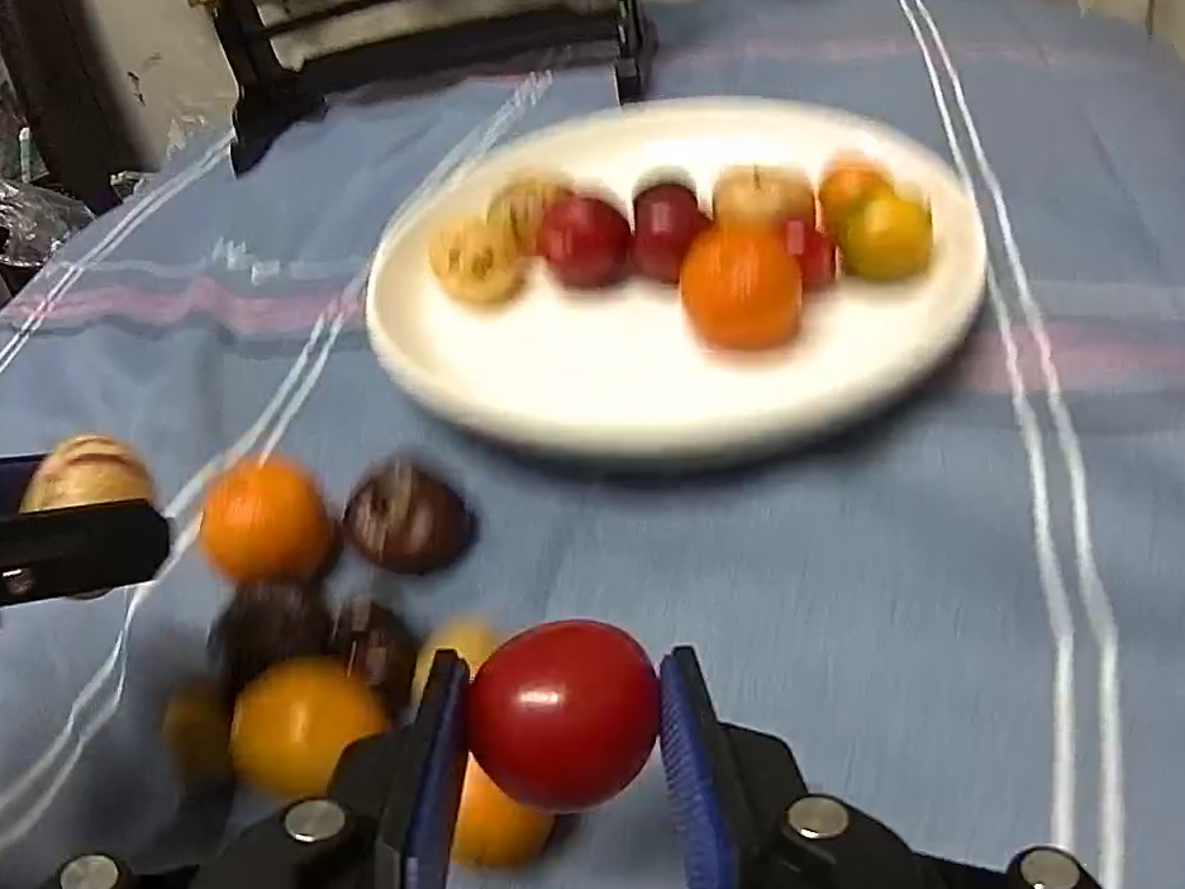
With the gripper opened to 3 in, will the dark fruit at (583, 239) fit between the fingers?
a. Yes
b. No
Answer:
a. Yes
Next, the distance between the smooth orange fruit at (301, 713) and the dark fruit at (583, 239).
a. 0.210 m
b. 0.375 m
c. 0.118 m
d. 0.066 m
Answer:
a. 0.210 m
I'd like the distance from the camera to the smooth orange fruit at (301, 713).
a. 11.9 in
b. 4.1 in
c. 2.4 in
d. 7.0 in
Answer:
d. 7.0 in
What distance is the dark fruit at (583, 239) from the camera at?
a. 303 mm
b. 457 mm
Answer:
a. 303 mm
